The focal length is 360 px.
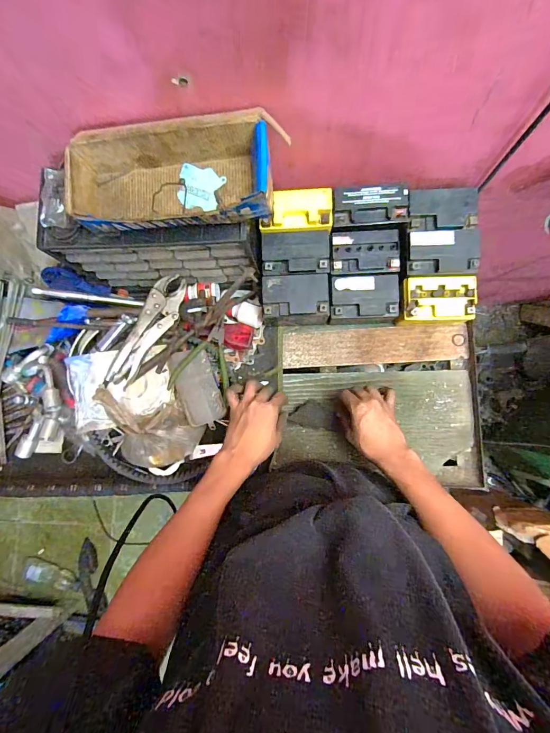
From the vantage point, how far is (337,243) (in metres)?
0.578

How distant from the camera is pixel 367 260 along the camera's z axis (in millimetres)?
580

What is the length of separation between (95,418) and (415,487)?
0.501 m

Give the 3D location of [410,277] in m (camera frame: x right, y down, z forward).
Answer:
(0.218, -0.144, 0.580)

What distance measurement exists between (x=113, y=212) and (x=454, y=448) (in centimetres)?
66.4

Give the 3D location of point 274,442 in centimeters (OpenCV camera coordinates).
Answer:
(0.0, 11.8, 55.3)

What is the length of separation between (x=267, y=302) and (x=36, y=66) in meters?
0.388

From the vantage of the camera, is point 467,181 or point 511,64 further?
point 467,181

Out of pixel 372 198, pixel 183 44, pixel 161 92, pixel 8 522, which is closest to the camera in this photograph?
pixel 183 44

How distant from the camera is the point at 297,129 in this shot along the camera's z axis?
18.99 inches

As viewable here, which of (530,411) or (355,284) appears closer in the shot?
(355,284)

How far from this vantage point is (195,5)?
33.6 centimetres

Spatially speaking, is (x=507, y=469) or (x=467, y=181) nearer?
(x=467, y=181)

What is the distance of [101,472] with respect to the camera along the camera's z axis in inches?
26.49

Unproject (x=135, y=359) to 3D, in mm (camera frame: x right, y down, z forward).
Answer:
(-229, -11, 591)

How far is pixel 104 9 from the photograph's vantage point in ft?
1.124

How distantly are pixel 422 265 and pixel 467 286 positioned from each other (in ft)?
0.274

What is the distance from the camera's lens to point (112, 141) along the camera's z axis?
0.449 meters

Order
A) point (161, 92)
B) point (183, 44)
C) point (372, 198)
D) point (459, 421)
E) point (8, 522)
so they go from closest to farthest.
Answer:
1. point (183, 44)
2. point (161, 92)
3. point (372, 198)
4. point (459, 421)
5. point (8, 522)

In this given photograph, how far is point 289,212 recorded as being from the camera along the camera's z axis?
559 mm

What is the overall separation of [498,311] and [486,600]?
1.243 m

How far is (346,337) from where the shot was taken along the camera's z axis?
67.1cm

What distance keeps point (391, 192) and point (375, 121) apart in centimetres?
11.5
